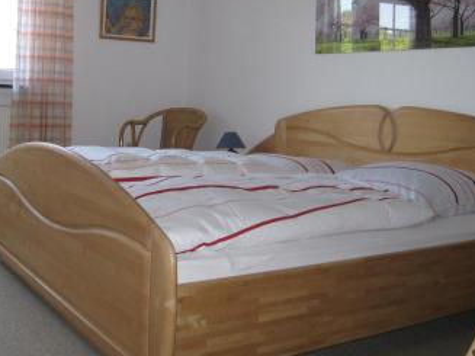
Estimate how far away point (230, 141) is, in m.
4.484
